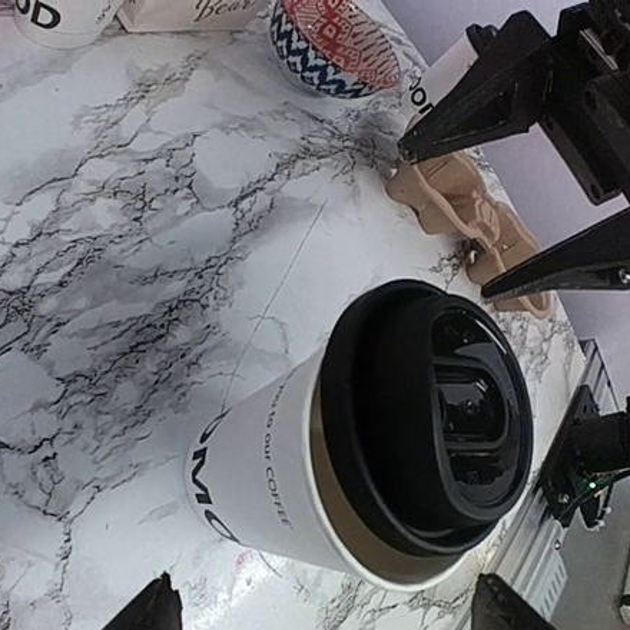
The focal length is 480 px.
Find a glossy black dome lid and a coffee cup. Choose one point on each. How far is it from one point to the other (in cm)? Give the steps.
Glossy black dome lid: pixel (424, 394), depth: about 11.4 cm
Coffee cup: pixel (56, 22), depth: about 19.6 cm
Gap in the image plane: about 25.7 cm
Depth gap = 19.6 - 11.4 = 8.2 cm
Distance = sqrt(gap in the image plane^2 + depth gap^2) = sqrt(25.7^2 + 8.2^2) = 27.0 cm
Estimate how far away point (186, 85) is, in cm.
27.2
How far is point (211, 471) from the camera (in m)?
0.176
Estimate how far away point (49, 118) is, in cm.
20.7
